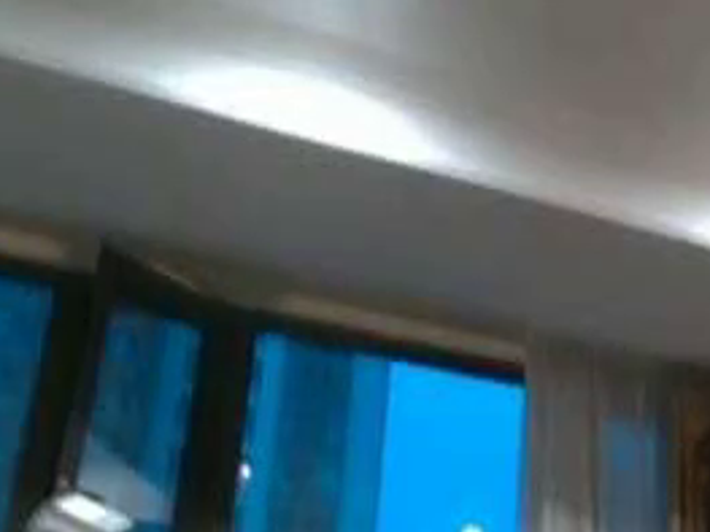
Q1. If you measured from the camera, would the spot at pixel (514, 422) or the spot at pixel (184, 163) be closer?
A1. The spot at pixel (184, 163)

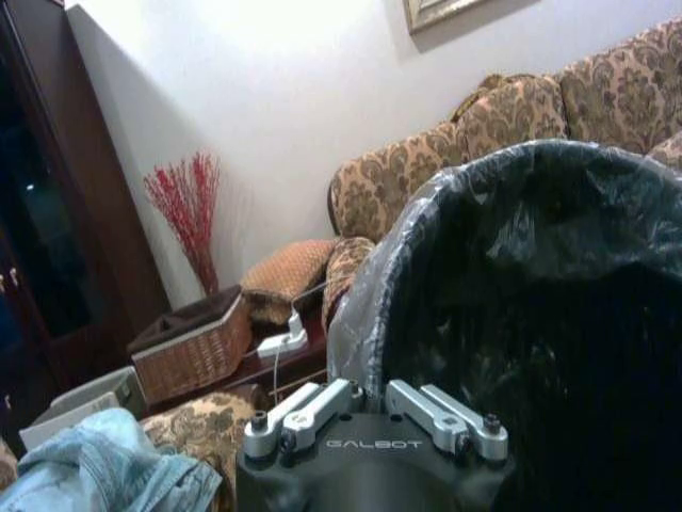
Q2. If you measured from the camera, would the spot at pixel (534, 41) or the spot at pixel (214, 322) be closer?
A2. The spot at pixel (214, 322)

